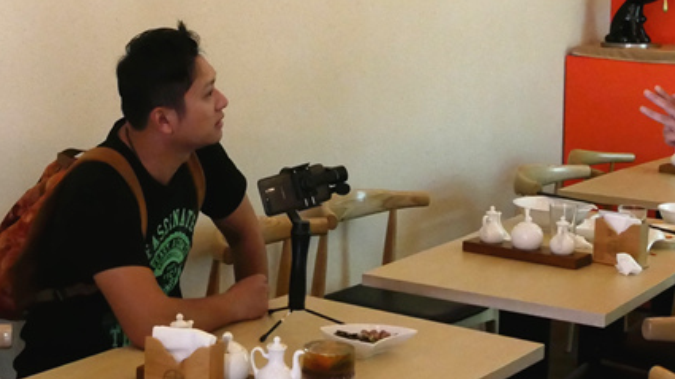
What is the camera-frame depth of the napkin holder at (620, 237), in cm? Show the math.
Edge pixels: (615, 211), (615, 266)
Real size across the line of sight ≈ 13.4 cm
Apparent size = 266 − 211 = 55 px
Focal length ≈ 1320 px
Depth = focal length × real size ÷ apparent size = 1320 × 13.4 ÷ 55 = 321.6 cm
